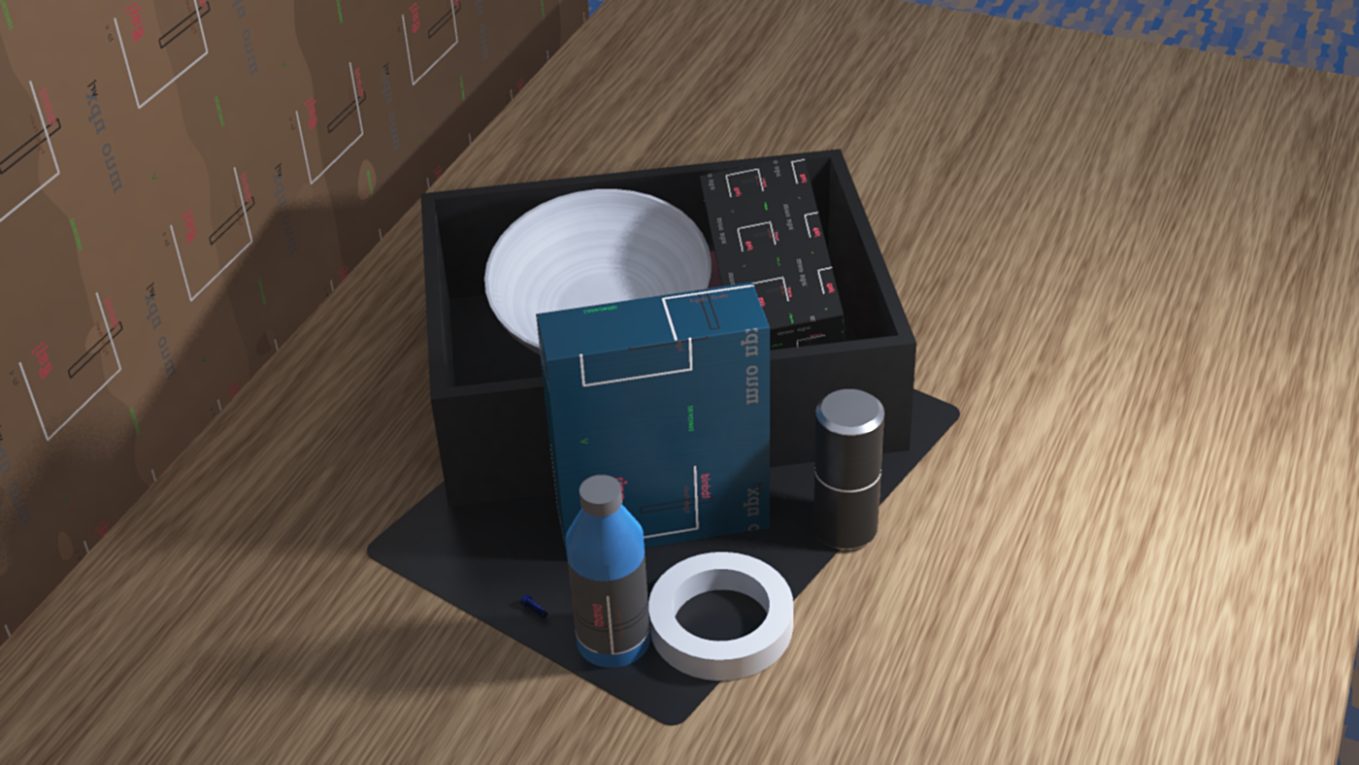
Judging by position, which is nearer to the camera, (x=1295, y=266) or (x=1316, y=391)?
(x=1316, y=391)

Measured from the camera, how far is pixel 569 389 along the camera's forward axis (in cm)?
130.9

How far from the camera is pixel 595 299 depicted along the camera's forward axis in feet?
5.087

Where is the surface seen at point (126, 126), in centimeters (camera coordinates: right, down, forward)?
(-48.1, -22.2, 151.5)

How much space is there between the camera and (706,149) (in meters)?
1.893

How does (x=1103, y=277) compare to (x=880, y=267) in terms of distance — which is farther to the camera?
(x=1103, y=277)

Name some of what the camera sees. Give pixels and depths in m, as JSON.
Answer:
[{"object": "bottle", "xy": [608, 577], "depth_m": 1.272}]

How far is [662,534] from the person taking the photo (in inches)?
56.14

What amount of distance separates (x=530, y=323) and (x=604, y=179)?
0.188 m

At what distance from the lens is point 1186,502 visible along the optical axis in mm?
1454

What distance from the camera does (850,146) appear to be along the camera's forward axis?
6.196 ft

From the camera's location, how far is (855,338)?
162.9 centimetres

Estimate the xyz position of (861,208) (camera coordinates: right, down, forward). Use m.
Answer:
(0.166, -0.159, 1.586)

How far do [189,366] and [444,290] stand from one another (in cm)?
27.8

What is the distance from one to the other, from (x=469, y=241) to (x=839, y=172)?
356mm

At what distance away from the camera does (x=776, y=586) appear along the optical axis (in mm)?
1363

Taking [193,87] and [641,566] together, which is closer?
[641,566]

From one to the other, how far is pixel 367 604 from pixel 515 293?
12.26 inches
